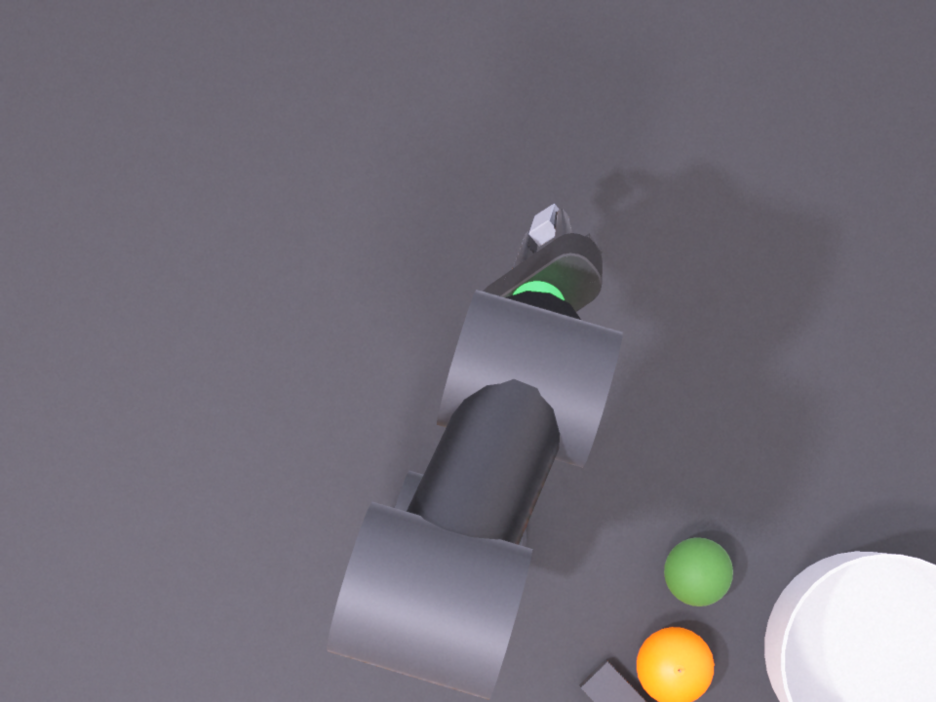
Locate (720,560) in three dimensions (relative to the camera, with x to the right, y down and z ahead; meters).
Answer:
(0.243, 0.201, 1.611)

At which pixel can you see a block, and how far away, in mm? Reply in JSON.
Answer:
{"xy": [544, 225], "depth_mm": 1491}

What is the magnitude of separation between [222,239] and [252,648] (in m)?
0.413

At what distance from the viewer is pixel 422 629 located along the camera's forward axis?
3.520 feet

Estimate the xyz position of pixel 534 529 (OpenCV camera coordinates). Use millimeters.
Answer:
(67, 179, 1674)

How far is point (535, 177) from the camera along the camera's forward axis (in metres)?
1.699

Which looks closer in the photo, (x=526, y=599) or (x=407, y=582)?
(x=407, y=582)

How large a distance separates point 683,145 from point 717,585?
444mm

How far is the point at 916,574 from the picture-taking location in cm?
166.1

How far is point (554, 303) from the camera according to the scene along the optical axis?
1271 millimetres

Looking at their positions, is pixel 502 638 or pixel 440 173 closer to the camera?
pixel 502 638

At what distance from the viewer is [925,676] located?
1.653 meters

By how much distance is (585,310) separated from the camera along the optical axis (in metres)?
1.688

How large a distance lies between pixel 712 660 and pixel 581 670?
13.3 centimetres

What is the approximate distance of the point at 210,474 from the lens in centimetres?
168.3

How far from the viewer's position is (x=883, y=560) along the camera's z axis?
166.2cm

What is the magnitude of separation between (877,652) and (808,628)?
7.1 cm
